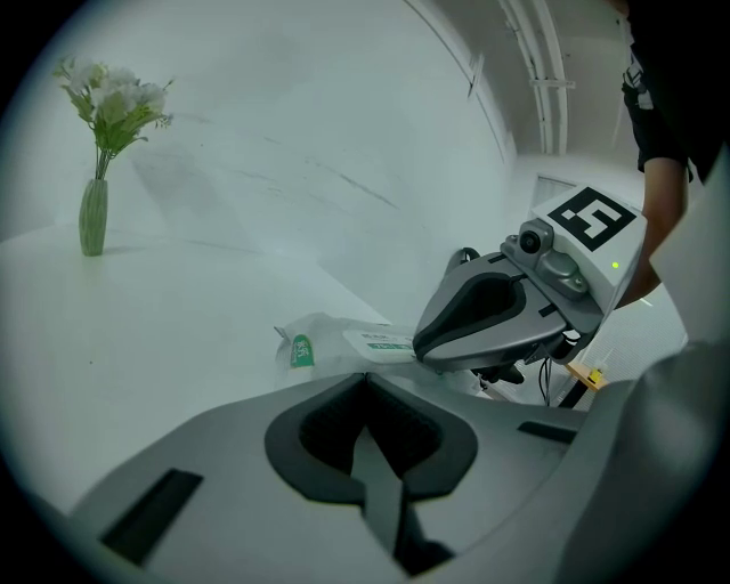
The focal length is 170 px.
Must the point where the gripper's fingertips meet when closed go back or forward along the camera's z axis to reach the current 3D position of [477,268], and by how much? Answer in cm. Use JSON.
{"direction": "forward", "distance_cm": 2.1}

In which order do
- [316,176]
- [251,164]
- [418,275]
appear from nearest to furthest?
1. [251,164]
2. [316,176]
3. [418,275]

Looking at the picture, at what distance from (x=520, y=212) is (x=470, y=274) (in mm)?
3158

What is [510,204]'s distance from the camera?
200.6cm

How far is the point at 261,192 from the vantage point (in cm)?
43.0

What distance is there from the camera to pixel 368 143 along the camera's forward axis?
0.558m

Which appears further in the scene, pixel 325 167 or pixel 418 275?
pixel 418 275

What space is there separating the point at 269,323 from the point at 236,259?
0.278 m

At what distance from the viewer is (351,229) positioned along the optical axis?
68.5 cm

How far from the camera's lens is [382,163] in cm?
63.5

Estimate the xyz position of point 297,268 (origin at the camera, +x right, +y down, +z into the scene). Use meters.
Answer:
(-0.211, -0.069, 0.497)

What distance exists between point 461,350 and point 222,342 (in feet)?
0.732

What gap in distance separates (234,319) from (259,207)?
0.418 m

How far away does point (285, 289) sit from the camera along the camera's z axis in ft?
1.102

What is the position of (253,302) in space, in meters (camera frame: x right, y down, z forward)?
(-0.177, 0.018, 0.242)

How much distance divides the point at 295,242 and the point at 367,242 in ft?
1.070

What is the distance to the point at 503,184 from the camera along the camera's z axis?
157.3cm

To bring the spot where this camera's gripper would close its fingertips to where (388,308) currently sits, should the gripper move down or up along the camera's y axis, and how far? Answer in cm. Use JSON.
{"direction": "down", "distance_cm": 5.5}

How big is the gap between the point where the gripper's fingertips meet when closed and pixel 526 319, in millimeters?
103

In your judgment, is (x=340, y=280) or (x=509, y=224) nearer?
(x=340, y=280)

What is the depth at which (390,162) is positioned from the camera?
25.76 inches

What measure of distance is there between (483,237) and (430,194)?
3.892 feet

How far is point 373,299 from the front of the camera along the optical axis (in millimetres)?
949

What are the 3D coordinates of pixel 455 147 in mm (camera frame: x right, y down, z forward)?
(578, -939, 856)

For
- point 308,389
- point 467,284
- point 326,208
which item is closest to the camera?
point 308,389

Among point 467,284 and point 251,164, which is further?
point 251,164

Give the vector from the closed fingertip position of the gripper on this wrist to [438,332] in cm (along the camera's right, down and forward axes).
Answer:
(4.1, -2.5, 0.2)
